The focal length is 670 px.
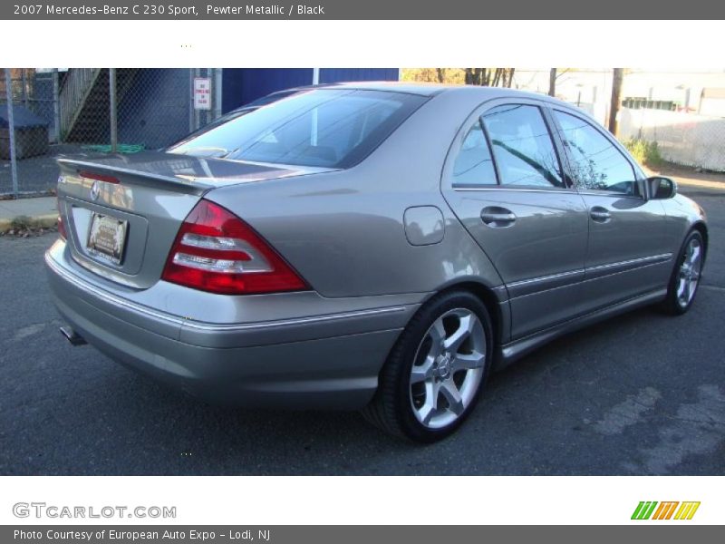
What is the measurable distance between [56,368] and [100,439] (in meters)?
0.91

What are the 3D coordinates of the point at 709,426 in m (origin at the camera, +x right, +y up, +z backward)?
(1.72, -0.77, -3.31)

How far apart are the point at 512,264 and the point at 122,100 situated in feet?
49.4

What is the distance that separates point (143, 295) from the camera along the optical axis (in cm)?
254

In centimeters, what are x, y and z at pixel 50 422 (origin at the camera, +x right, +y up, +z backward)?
(-144, -69, -309)

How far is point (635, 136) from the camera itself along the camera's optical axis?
70.8 ft

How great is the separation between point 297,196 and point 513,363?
185cm

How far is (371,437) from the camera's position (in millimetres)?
3082

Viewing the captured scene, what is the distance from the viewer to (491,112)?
3.33 m

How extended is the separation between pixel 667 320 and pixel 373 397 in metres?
3.13

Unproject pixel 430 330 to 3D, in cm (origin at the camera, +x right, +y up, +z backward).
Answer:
(29, -25, -291)

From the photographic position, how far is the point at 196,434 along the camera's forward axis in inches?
120

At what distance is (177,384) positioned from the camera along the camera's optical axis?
2453mm

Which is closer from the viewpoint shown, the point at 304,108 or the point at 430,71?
the point at 304,108

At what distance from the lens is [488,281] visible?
310 centimetres

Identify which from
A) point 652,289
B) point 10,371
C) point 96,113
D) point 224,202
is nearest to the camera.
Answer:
point 224,202

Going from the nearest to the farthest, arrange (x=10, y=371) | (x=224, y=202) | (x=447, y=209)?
1. (x=224, y=202)
2. (x=447, y=209)
3. (x=10, y=371)

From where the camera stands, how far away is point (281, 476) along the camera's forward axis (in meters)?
2.75

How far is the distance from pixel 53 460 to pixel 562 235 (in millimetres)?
2650

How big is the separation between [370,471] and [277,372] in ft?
2.23

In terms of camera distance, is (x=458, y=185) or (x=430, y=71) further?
(x=430, y=71)

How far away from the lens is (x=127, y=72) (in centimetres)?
1564

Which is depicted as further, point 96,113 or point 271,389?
point 96,113
